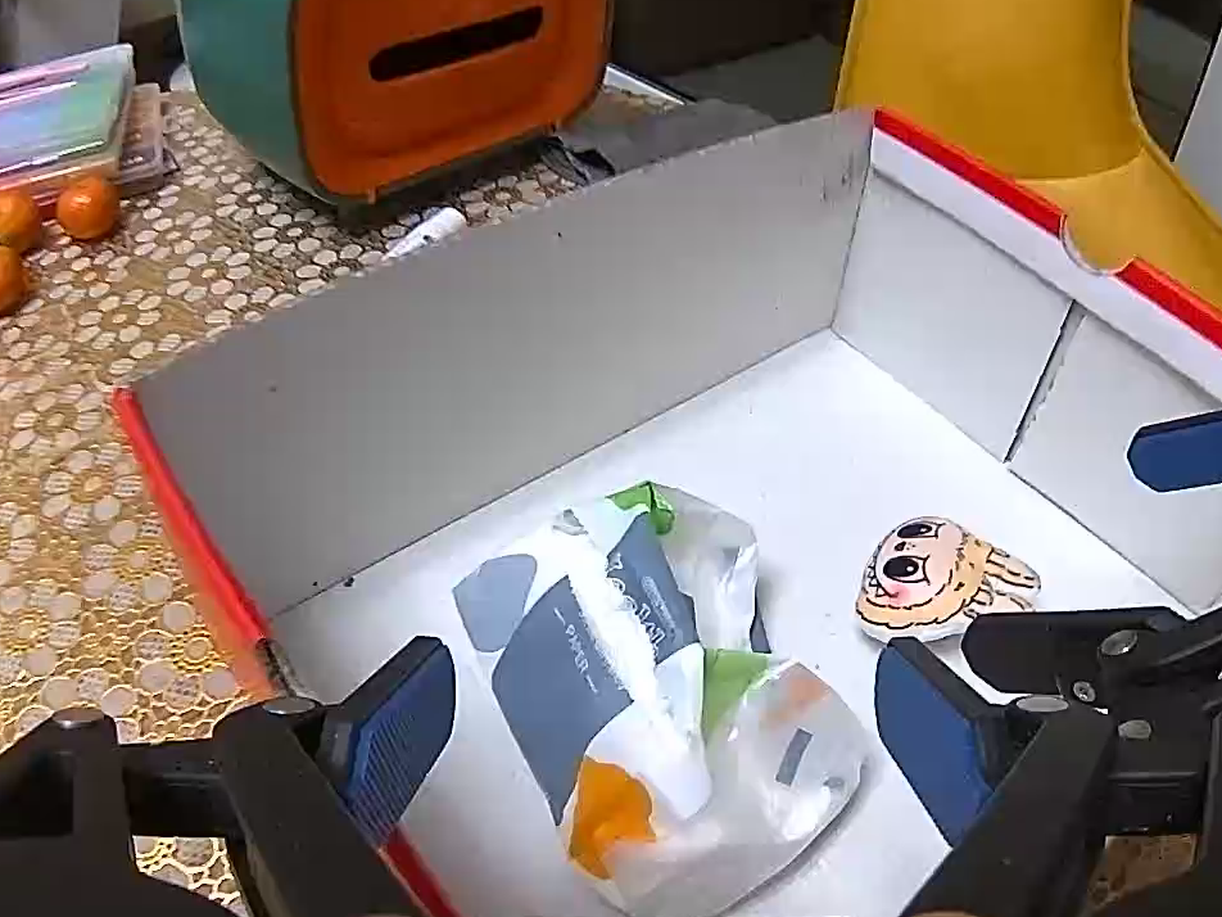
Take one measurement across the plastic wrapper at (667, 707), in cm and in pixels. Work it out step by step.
Real size ≈ 11.3 cm
Opposite edges: (560, 515), (765, 882)
Size in pixels = √((765 - 560)² + (882 - 515)²) = 420 px
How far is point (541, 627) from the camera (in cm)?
24.8
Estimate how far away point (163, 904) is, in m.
0.06
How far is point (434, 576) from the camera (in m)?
0.31
